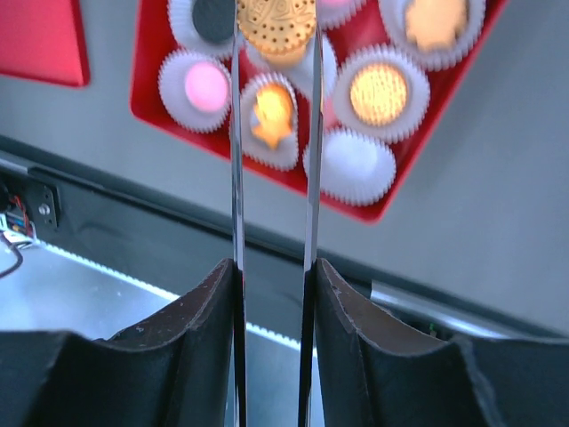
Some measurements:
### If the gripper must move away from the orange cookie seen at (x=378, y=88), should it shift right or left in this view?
Left

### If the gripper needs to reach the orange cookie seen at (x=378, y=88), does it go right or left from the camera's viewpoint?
Right

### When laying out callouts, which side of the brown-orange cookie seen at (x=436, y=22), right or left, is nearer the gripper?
Left

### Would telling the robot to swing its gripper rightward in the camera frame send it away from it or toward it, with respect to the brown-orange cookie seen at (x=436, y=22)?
Toward it

